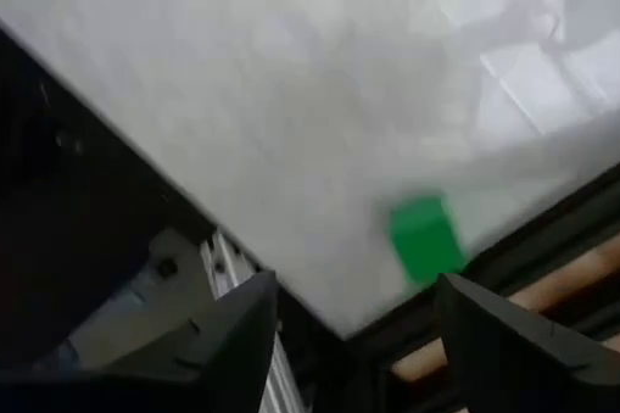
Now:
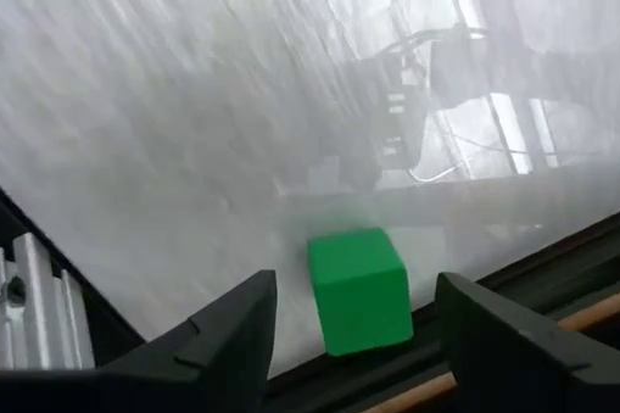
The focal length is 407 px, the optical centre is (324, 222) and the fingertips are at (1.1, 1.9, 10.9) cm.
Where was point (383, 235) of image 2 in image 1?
[438, 205]
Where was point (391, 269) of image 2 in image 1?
[443, 235]
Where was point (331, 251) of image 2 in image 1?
[405, 220]
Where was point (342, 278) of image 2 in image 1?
[413, 243]
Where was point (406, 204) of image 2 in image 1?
[460, 172]
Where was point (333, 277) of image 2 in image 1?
[407, 242]
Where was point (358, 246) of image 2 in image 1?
[421, 216]
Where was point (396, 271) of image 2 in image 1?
[447, 236]
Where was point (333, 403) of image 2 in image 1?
[416, 333]
